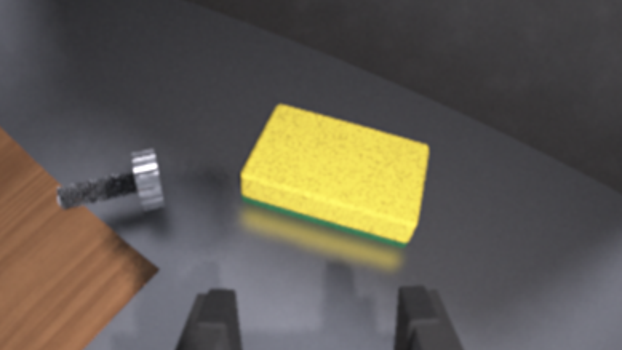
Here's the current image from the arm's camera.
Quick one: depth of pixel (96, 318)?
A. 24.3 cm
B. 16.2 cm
A
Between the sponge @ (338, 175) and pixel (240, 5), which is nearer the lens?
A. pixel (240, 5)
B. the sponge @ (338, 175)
B
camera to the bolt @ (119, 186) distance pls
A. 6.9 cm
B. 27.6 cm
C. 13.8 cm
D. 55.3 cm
B
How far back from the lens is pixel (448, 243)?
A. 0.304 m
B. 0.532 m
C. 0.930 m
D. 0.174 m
A
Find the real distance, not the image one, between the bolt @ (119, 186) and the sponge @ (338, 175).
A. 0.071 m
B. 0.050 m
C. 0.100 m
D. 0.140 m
D
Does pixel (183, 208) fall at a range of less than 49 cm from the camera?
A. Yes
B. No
A
